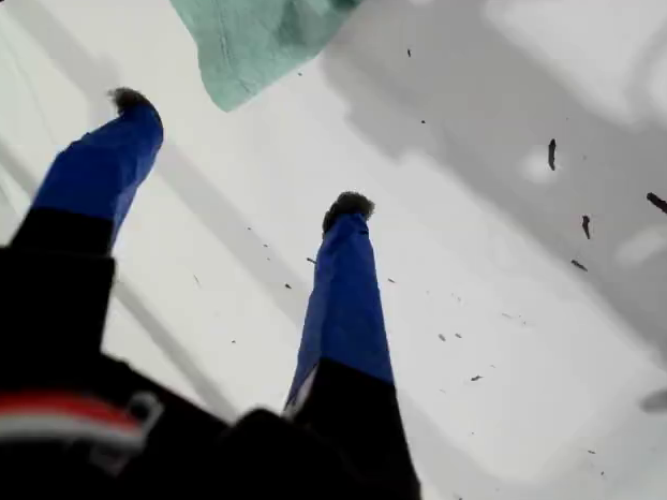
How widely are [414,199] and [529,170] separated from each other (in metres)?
0.050

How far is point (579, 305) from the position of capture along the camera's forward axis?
0.702ft

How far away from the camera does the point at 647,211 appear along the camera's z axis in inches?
7.25

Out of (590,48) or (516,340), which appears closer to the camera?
(590,48)

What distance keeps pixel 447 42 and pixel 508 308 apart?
0.114 metres

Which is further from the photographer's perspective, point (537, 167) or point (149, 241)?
point (149, 241)

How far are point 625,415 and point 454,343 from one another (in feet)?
0.249

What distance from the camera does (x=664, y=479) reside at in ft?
0.756

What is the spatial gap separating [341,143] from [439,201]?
2.02 inches

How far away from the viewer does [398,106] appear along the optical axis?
21.4 centimetres

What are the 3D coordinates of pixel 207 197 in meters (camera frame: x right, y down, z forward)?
(-0.073, -0.030, 0.302)

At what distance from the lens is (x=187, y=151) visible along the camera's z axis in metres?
0.291

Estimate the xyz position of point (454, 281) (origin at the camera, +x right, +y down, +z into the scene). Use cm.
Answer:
(5.5, 1.4, 24.0)

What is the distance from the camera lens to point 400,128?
21.8cm

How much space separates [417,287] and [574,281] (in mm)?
69

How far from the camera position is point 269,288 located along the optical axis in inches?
12.39

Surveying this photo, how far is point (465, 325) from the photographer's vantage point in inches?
9.75

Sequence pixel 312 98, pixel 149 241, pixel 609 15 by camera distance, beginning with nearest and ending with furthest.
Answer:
1. pixel 609 15
2. pixel 312 98
3. pixel 149 241

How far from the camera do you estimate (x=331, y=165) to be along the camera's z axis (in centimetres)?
24.6

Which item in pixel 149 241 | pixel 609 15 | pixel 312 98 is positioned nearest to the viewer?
pixel 609 15

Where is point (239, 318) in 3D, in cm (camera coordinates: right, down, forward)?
(-6.2, 4.5, 34.6)
